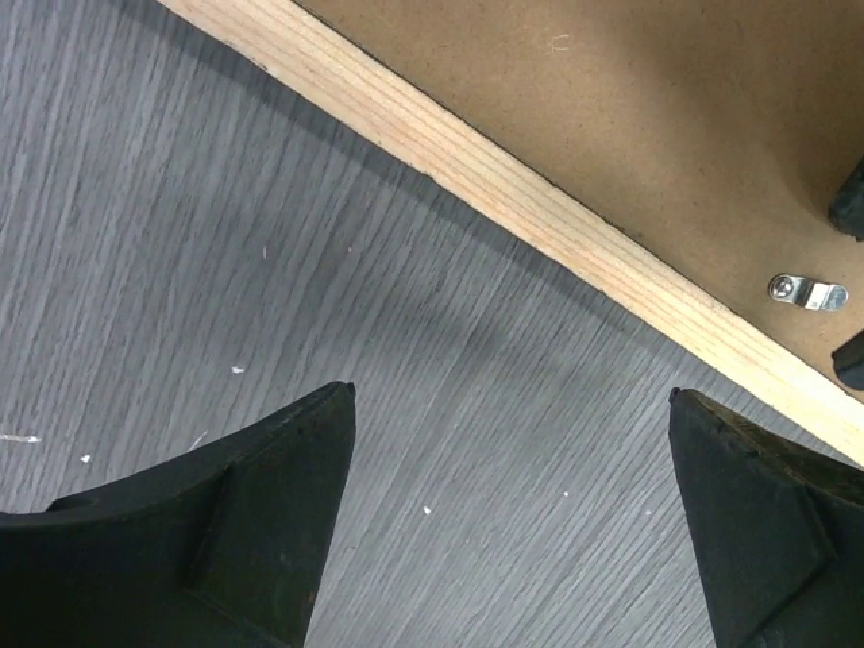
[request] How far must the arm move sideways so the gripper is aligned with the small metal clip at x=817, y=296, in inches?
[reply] right 3
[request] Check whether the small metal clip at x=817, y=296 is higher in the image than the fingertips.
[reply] Yep
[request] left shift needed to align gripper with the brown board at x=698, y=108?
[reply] Nope
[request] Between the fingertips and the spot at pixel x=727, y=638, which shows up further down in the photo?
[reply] The spot at pixel x=727, y=638
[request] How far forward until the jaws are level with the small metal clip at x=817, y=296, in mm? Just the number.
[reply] 26
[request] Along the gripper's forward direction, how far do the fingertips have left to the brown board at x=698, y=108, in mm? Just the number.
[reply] 46
